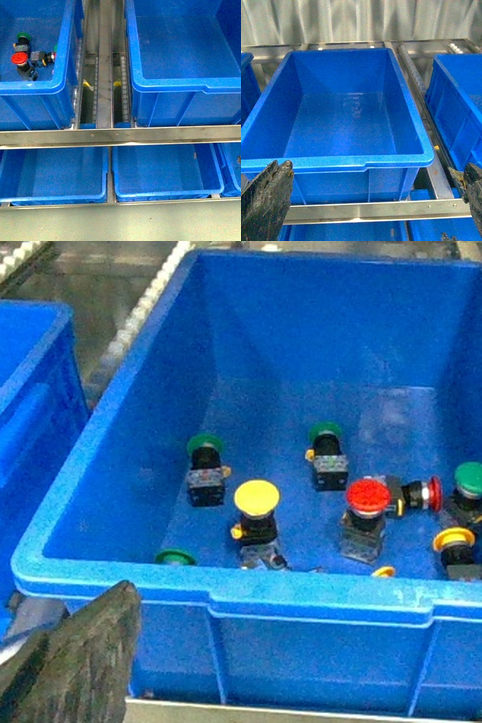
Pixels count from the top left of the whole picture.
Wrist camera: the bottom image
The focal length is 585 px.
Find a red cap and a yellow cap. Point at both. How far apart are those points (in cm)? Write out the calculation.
Red cap: pixel (367, 498), depth ≈ 51.6 cm
Yellow cap: pixel (254, 500), depth ≈ 51.8 cm
Offset in the image plane ≈ 9.9 cm
Depth offset = 51.8 − 51.6 = 0.2 cm
Straight-line distance = √(offset in the image plane² + depth offset²) = √(9.9² + 0.2²) = 9.9 cm
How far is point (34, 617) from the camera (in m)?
0.455
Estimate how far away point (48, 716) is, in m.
0.073
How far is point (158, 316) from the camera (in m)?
0.557
